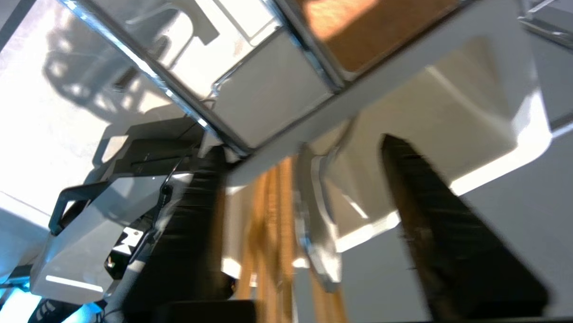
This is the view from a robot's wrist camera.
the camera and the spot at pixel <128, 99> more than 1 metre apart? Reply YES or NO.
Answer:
NO
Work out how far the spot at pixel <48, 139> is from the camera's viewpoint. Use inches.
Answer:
That's 31 inches.
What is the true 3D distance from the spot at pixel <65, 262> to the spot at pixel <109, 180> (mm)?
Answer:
Around 278 millimetres.
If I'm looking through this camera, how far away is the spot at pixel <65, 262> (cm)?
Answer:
Somewhere near 70 centimetres.
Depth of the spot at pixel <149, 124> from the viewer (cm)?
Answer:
Depth: 79 centimetres.
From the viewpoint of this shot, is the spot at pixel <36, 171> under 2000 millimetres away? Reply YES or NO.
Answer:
YES
